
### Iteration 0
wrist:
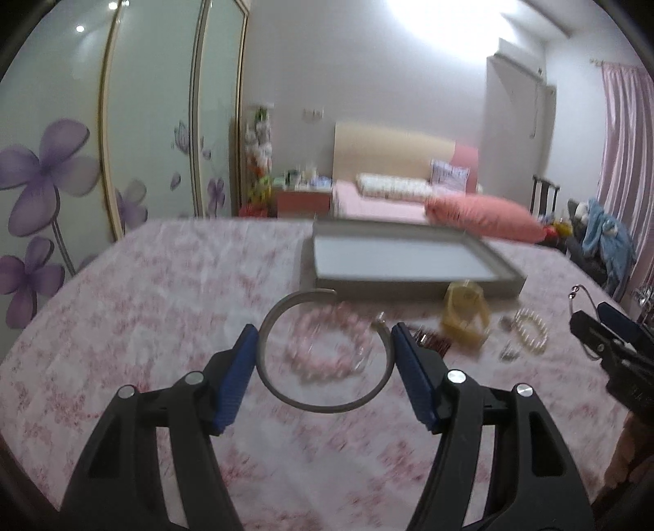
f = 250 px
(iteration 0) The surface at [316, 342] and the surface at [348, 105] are 2.27 m apart.
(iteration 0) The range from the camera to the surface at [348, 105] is 1.92 m.

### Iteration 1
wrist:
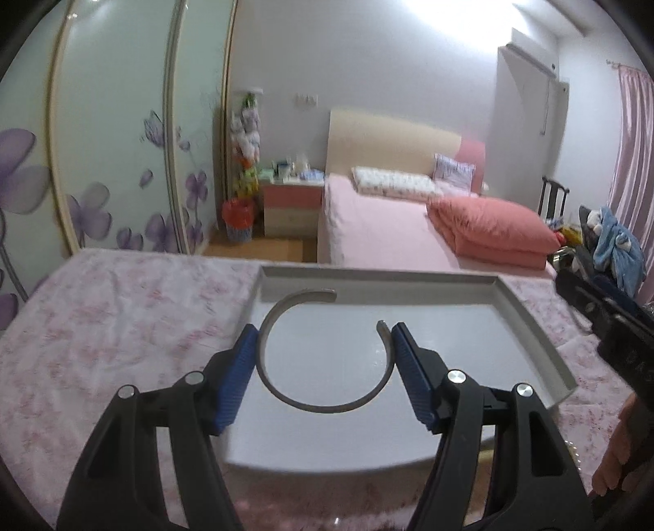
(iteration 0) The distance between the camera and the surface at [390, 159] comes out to 2.09 m.
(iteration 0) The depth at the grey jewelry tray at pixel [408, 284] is 0.28 m.

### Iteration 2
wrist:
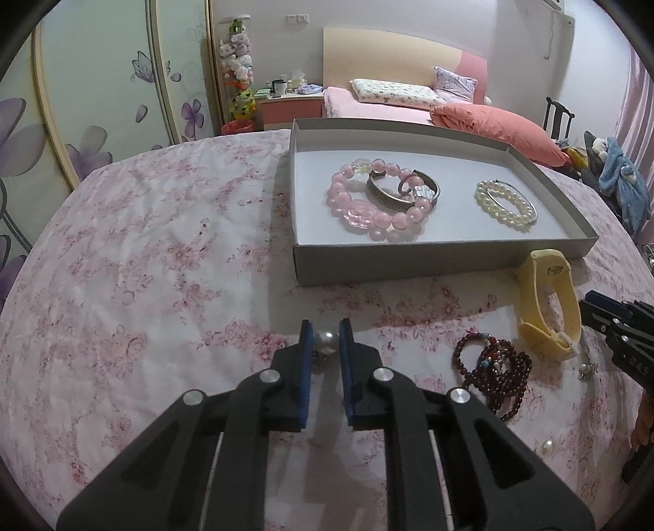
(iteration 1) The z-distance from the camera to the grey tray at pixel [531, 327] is 0.22 m.
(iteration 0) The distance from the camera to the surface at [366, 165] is 2.11 m.
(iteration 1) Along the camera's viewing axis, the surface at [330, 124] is 1.77 m out.
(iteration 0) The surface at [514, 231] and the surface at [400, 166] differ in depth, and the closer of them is the surface at [514, 231].
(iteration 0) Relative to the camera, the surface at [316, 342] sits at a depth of 0.23 m.
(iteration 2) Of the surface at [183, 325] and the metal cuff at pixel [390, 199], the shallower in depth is the surface at [183, 325].
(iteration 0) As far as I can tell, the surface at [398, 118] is 1.97 m from the camera.
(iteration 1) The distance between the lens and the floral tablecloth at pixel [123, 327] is 0.20 m.
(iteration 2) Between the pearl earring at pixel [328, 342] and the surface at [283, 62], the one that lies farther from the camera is the surface at [283, 62].
